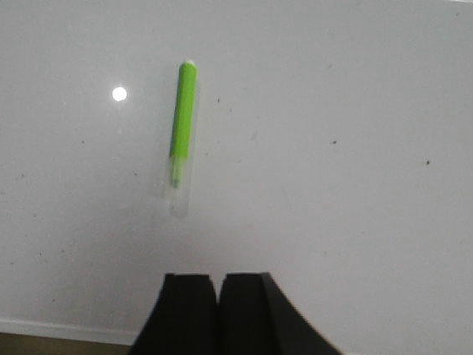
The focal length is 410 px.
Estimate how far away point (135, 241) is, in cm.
33.8
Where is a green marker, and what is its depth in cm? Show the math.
Pixel: (178, 155)
Edges: (175, 189), (189, 60)
Apparent span = sqrt((189 - 175)^2 + (189 - 60)^2) = 130 px
True span: about 12.0 cm
Depth = focal length * true span / apparent span = 410 * 12.0 / 130 = 37.8 cm
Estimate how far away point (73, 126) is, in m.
0.37
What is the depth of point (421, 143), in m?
0.37
